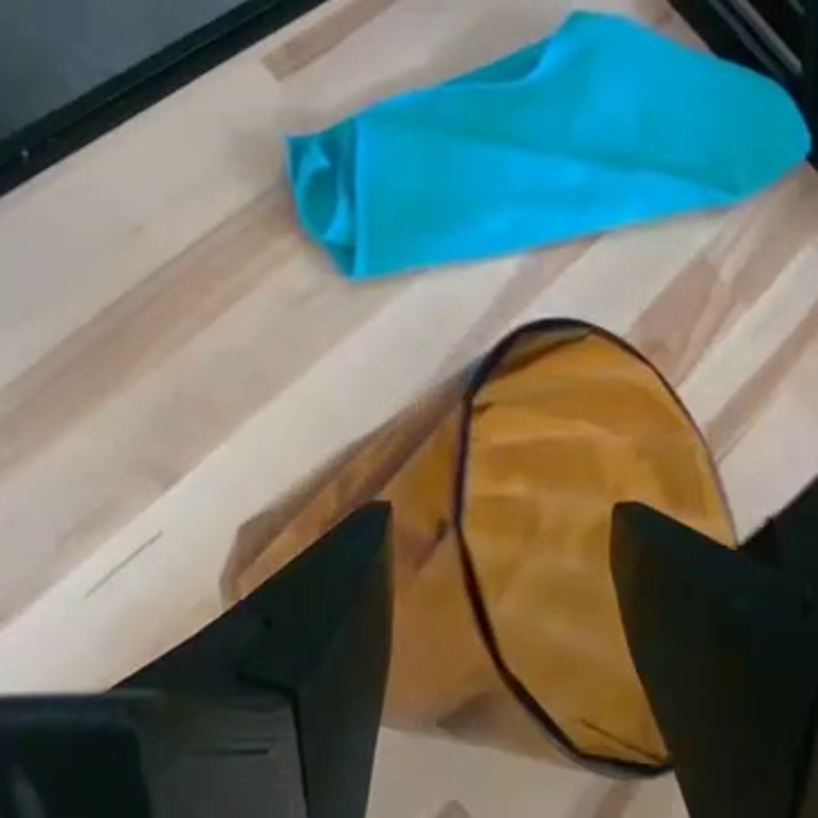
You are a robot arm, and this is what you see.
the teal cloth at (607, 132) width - 10.5 centimetres
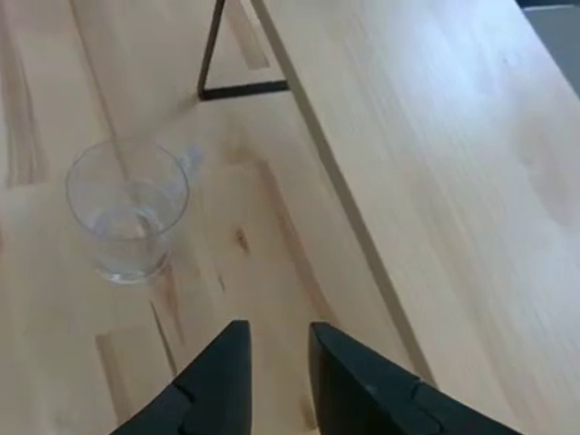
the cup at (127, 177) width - 8.9 centimetres
